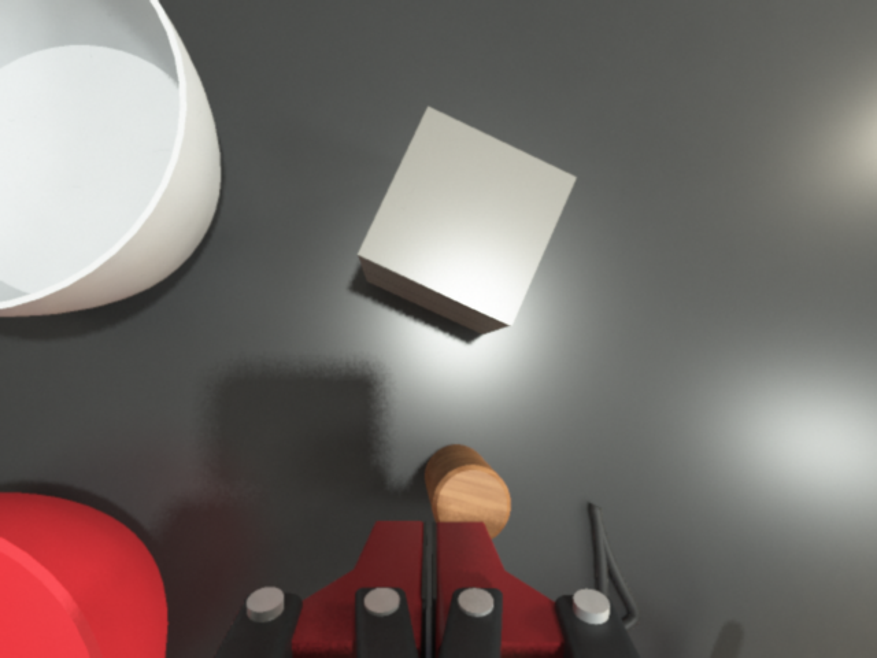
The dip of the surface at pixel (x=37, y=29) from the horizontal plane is 75°.
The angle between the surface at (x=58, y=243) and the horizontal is 0°.
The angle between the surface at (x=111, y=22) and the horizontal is 77°.
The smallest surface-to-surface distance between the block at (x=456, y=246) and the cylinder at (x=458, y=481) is 1.8 inches.
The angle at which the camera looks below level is 84°.
